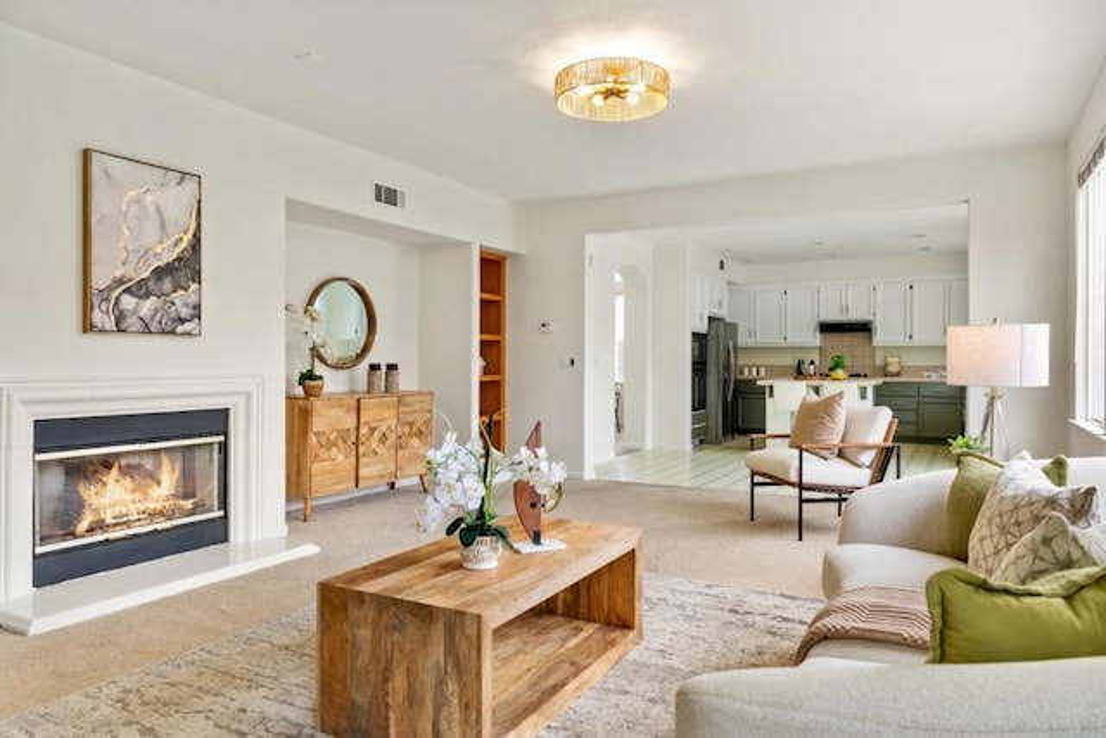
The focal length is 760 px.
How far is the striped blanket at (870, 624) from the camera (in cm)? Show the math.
Edges: (799, 642), (930, 632)
Actual size ≈ 33.1 cm
Apparent size = √((930 − 799)² + (642 − 632)²) = 131 px
Depth = focal length × actual size / apparent size = 760 × 33.1 / 131 = 192.0 cm
